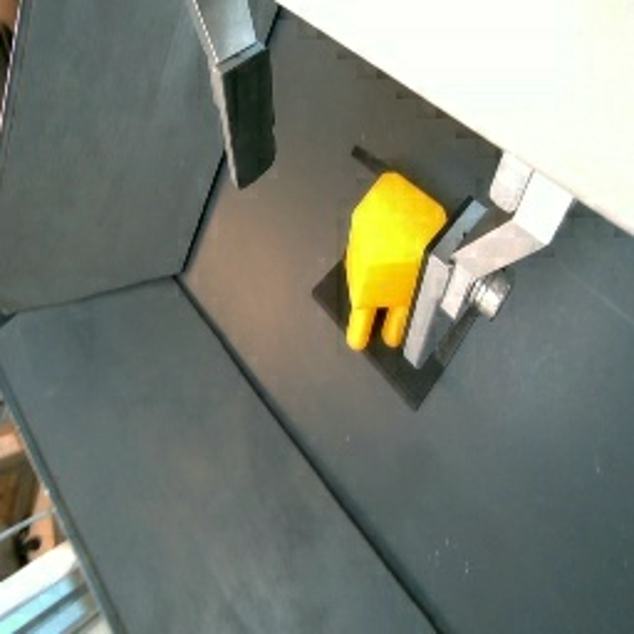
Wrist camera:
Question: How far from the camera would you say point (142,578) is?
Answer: 0.36 metres or so.

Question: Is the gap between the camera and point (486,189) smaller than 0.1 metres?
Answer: No

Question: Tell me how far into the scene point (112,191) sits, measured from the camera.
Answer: Looks like 0.43 metres.

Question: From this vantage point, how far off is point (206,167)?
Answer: It's about 0.43 metres away.

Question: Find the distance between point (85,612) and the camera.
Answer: About 0.39 metres from the camera.

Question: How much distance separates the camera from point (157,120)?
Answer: Depth: 0.41 metres.

